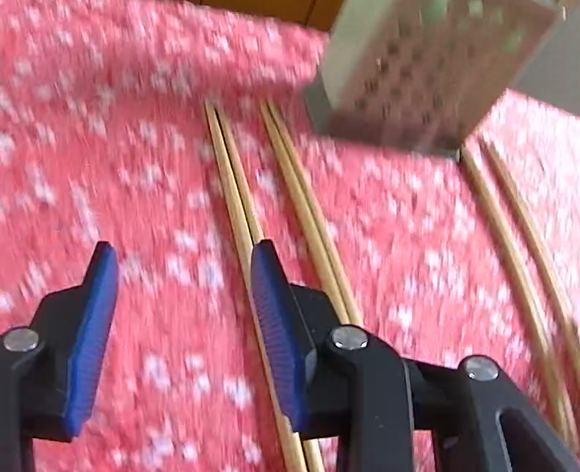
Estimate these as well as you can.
Q: Find the depth of the spot at (139,31). Report lengths in centimeters.
A: It's 28.8 centimetres away.
Q: Of the spot at (41,258) and the spot at (546,278), which lies nearer to the camera?
A: The spot at (41,258) is nearer the lens.
Q: Next: the spot at (435,95) or the spot at (411,351), which is closer to the camera?
A: The spot at (411,351) is the nearer one.
Q: Can you tell how far the spot at (219,44) is from the camera (centimeters)?
A: It's roughly 31.5 centimetres from the lens.
Q: How far does the spot at (186,330) sit from the spot at (41,258) (centimeters)?
A: Straight line: 7.0 centimetres.
Q: Depth to the spot at (186,330), please. Report lengths in centimeters.
A: 18.4 centimetres or so.
Q: how far is the spot at (411,351) from the spot at (546,278) in real life
Report lengths in centimeters.
A: They're about 15.4 centimetres apart.
